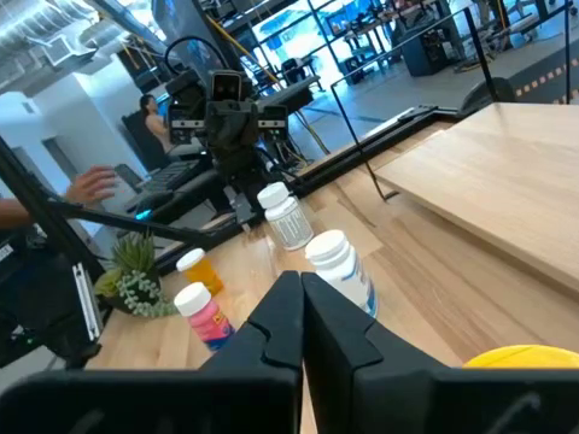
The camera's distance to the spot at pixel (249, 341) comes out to 6.7 centimetres.
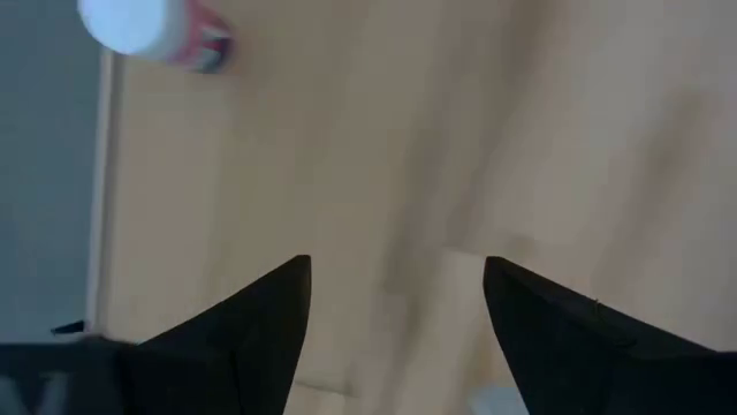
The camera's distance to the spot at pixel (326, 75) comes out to 23.7 centimetres.
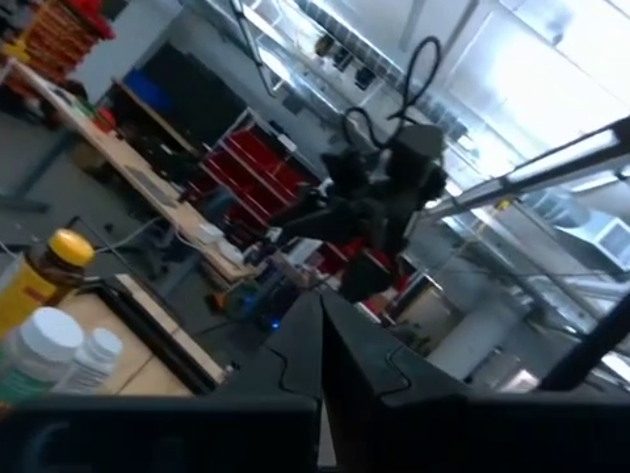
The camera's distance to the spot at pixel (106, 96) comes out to 358.2 centimetres.
